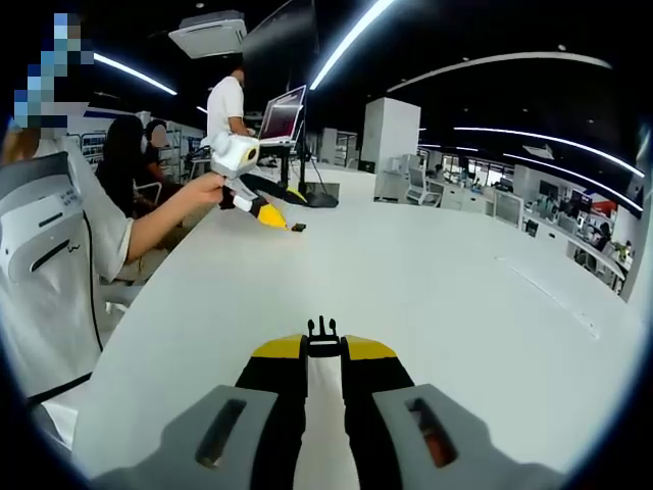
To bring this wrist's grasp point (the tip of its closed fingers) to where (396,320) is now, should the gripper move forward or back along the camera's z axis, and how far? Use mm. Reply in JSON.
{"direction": "forward", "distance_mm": 56}

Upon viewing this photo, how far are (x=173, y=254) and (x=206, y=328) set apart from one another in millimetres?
172

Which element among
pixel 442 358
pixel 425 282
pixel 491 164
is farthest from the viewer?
pixel 491 164

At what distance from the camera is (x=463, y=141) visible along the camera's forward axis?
15.298ft

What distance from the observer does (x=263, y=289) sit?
213 mm

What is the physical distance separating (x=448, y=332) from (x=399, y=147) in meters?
5.325

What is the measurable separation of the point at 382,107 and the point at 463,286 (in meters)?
5.400

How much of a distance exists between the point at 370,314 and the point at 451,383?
0.098m

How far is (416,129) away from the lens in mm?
4550

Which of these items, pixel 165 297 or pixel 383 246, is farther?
pixel 383 246

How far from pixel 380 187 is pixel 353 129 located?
2.111m

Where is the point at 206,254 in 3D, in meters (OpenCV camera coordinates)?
(-0.170, 0.015, 0.270)

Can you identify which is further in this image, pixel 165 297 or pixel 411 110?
pixel 411 110

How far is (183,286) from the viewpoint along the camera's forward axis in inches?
7.71

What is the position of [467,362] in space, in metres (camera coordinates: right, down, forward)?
(0.115, 0.097, 0.129)

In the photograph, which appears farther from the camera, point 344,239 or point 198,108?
point 198,108

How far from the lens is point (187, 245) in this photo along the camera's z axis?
0.289 m

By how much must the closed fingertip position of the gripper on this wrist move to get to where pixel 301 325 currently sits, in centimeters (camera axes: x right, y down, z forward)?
(-3.3, 1.3, 4.5)

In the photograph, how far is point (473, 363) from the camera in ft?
0.416

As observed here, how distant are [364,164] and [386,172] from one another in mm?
621

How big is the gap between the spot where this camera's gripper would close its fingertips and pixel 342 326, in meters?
0.049

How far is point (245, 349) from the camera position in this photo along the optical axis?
139 millimetres

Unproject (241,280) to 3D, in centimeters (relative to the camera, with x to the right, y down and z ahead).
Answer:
(-9.6, 4.0, 22.4)

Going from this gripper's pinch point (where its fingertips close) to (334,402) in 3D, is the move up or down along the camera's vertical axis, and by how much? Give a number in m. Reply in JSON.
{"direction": "down", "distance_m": 0.042}

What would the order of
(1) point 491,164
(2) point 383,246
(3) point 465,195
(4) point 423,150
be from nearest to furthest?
1. (2) point 383,246
2. (3) point 465,195
3. (1) point 491,164
4. (4) point 423,150

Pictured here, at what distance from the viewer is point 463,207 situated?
2465mm

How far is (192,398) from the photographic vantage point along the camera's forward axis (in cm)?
8.9
